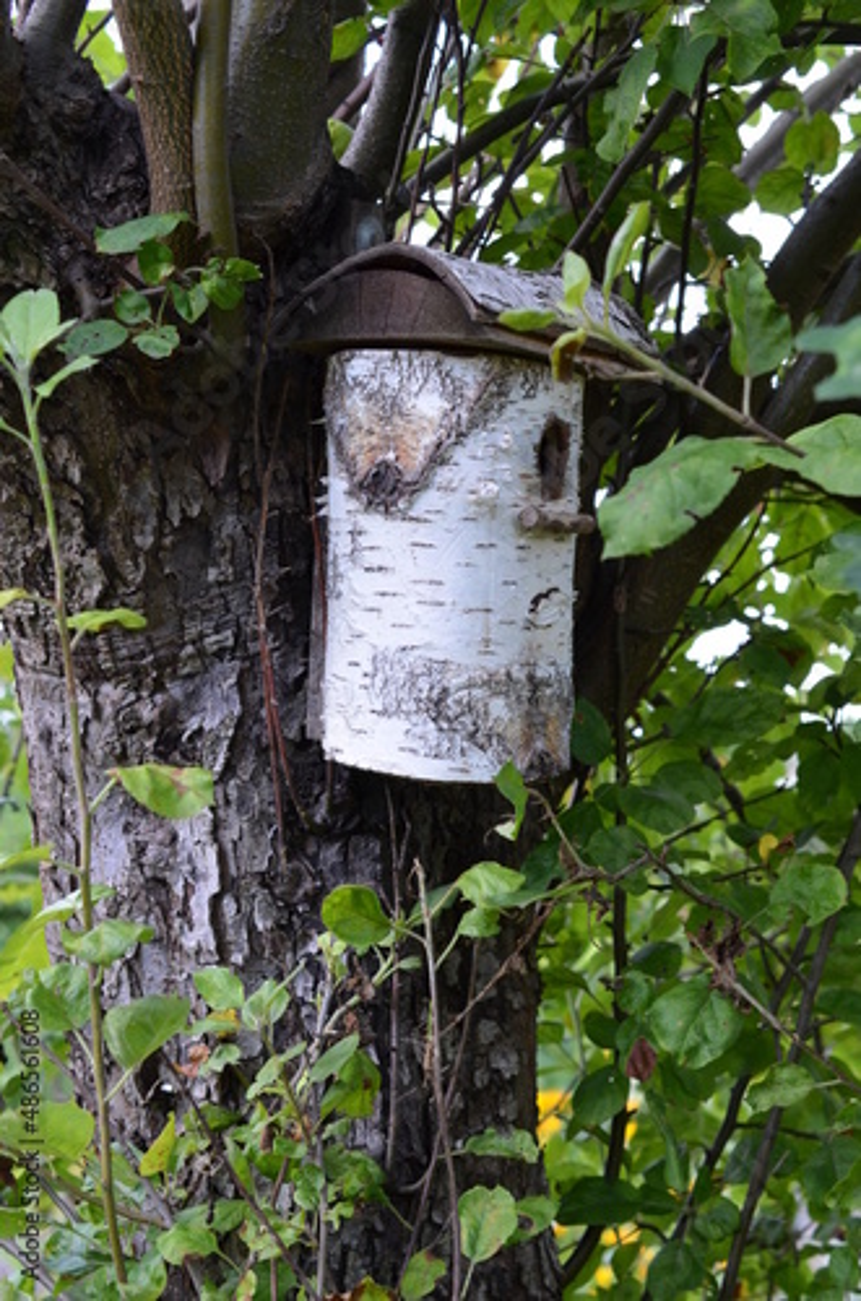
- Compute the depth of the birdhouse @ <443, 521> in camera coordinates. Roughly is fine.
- 1.3 meters
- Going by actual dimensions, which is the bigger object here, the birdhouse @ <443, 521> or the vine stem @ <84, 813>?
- The vine stem
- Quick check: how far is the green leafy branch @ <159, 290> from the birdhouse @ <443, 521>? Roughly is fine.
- 0.2 meters
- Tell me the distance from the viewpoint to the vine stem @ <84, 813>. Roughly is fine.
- 1.1 meters
